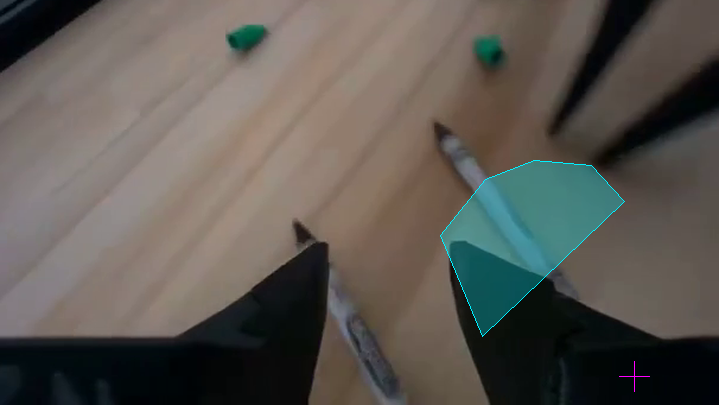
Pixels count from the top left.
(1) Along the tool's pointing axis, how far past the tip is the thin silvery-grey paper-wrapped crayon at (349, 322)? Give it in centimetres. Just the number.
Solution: 2.0
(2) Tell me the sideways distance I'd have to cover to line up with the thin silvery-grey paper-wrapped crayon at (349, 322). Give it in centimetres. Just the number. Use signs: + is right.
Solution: -1.4
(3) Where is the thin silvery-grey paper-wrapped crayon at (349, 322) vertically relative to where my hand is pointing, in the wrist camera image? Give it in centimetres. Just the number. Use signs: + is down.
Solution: 3.7
